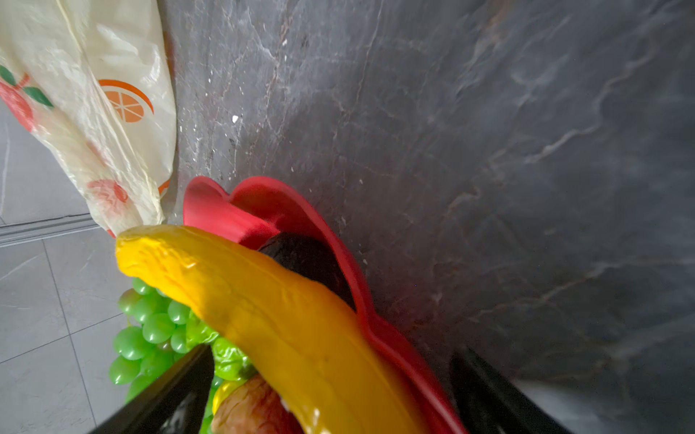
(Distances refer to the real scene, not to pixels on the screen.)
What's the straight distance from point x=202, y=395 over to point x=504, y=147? Approx. 13.4 centimeters
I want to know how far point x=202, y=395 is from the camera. Approx. 8.7 centimeters
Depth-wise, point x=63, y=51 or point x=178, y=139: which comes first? Point x=63, y=51
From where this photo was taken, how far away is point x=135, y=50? Approx. 21.7 centimeters
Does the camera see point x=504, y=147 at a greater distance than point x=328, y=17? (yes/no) No
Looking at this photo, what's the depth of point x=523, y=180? Approx. 8.1 centimeters
